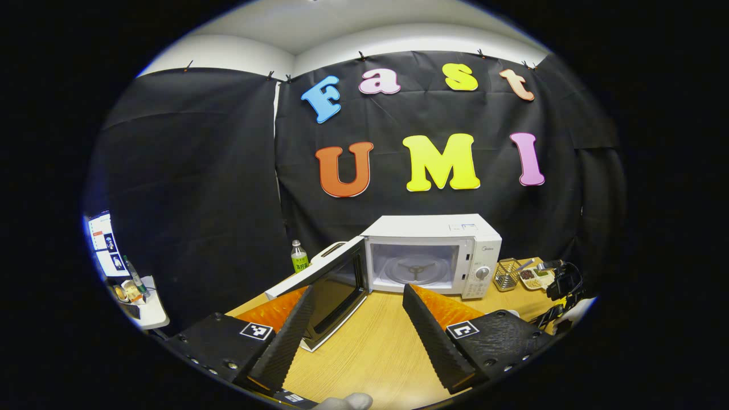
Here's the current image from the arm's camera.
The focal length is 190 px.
How much farther than the spot at pixel [356, 332] is the microwave near [433, 256] from the camera? Answer in centimetres.
24.6
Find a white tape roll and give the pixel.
Not in frame.
In the actual world, the spot at pixel [324, 196] is how far from the spot at pixel [355, 249]? Answer in centimetres.
49.0
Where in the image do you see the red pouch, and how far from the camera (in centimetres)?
Red pouch not visible.
